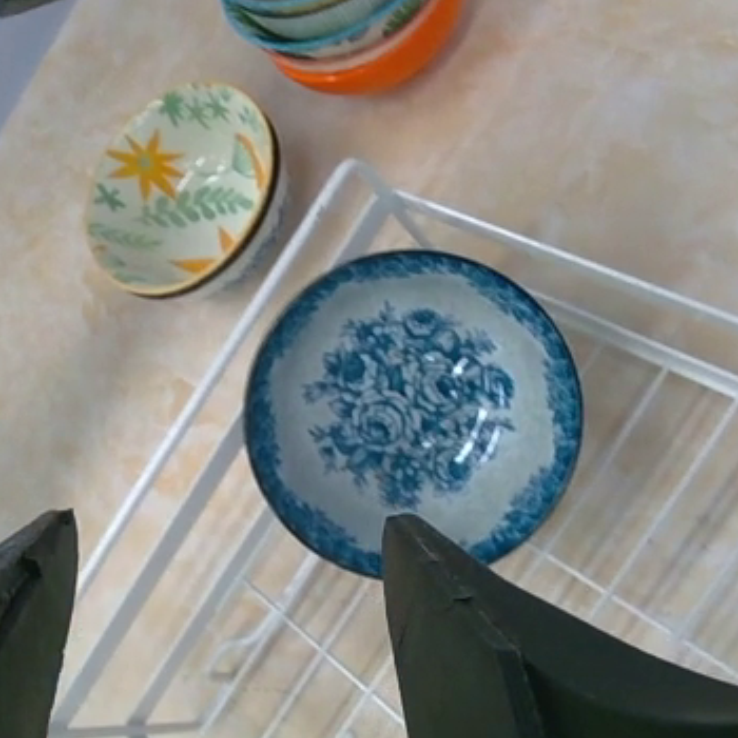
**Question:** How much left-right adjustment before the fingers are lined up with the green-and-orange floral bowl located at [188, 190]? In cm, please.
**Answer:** 3.2 cm left.

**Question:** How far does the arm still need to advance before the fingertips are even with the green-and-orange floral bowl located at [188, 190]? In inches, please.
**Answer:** 13.1 in more.

